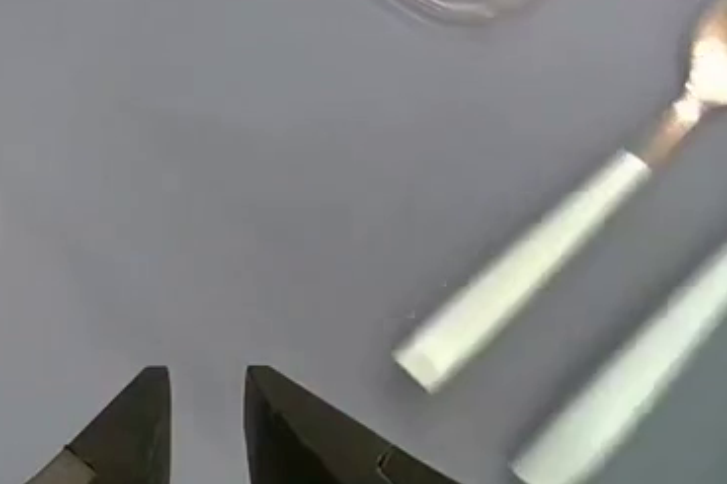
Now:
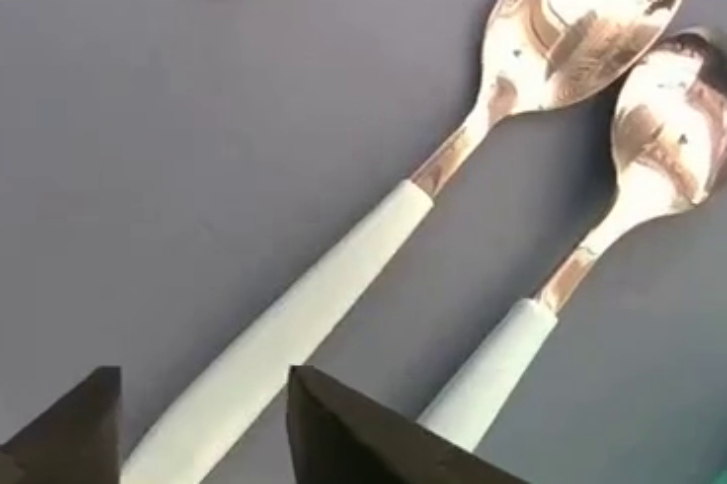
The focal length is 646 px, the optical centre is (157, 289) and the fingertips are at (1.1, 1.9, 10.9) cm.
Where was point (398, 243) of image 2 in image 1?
[617, 200]
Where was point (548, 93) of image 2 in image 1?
out of view
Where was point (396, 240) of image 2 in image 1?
[614, 198]
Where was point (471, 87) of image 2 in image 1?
[681, 83]
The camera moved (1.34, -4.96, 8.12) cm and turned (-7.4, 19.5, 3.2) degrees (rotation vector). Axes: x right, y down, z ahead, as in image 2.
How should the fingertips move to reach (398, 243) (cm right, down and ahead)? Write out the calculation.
Match in image 1: (617, 200)
Lens distortion: small
Without the rotation = (617, 200) rotated by (7.4, -19.5, -3.2) degrees = (342, 116)
Shift in y = 116 − 243 = -127 px
Pixels from centre = 116 − 289 = -173 px
Depth = (focal length × move down − pixels from centre × move ahead) ÷ shift = (646 × (-4.96) − (-173) × 8.12) ÷ (-127) = (-3204.16 − (-1404.76)) ÷ (-127) = -1799.4 ÷ (-127) = 14.2 cm
Right of the camera = (x − centre x) × depth ÷ focal length = (398 − 157) × 14.2 ÷ 646 = 5.3 cm
Down from the camera = (y − centre y) × depth ÷ focal length = (243 − 289) × 14.2 ÷ 646 = -1.0 cm
Offset = (right, down, depth) − fingertips = (5.3, -1.0, 14.2) − (1.1, 1.9, 10.9) = (4.2, -2.9, 3.3) cm
Is that point where the fingertips would close? no
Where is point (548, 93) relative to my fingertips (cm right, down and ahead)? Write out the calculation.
Match in image 1: out of view, so can't triangulate
Depth by eye ≈ 13.1 cm
Right of the camera = (x − centre x) × depth ÷ focal length = (548 − 157) × 13.1 ÷ 646 = 7.9 cm
Down from the camera = (y − centre y) × depth ÷ focal length = (93 − 289) × 13.1 ÷ 646 = -4.0 cm
Offset = (right, down, depth) − fingertips = (7.9, -4.0, 13.1) − (1.1, 1.9, 10.9) = (6.8, -5.9, 2.2) cm
Is that point where the fingertips would close? no
